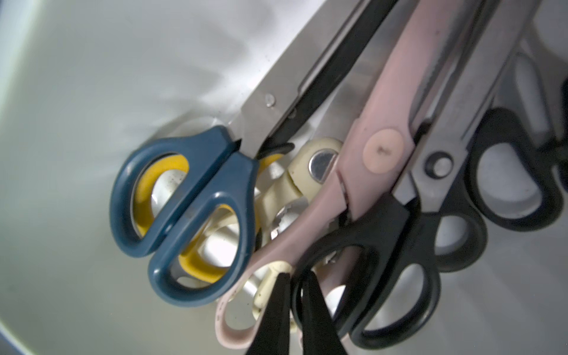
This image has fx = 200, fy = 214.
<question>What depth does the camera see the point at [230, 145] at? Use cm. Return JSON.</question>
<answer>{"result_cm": 8.1}</answer>
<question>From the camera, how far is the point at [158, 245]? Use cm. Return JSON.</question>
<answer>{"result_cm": 8.4}</answer>
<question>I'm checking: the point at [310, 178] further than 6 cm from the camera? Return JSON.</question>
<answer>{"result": true}</answer>
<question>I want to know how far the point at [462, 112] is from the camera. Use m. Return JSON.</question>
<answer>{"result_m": 0.068}</answer>
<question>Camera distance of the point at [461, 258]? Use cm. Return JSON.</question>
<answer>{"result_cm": 9.7}</answer>
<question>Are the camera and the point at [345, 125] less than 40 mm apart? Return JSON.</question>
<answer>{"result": false}</answer>
